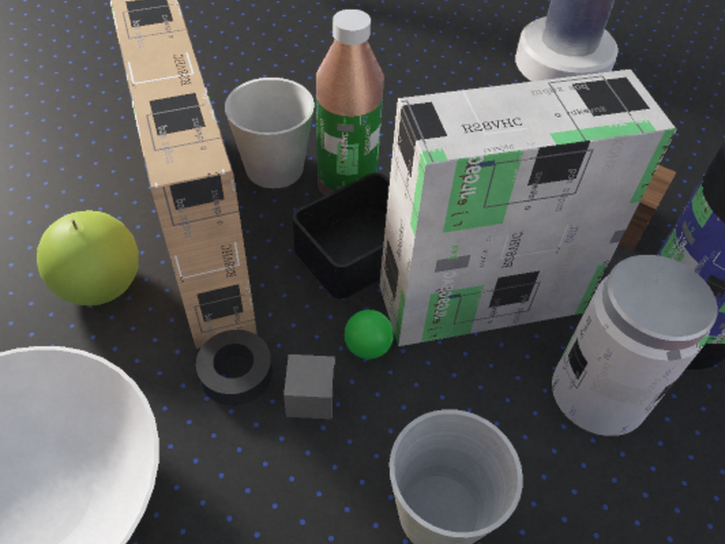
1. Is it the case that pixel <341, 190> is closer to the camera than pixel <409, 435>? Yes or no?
No
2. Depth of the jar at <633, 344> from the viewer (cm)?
44.8 cm
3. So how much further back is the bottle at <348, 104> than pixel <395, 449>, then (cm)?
14.5 cm
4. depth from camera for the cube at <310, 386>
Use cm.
51.5 cm
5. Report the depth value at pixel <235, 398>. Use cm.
53.3 cm
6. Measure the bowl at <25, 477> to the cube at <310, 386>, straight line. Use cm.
21.5 cm
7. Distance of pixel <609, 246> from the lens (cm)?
53.6 cm
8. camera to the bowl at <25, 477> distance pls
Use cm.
49.5 cm
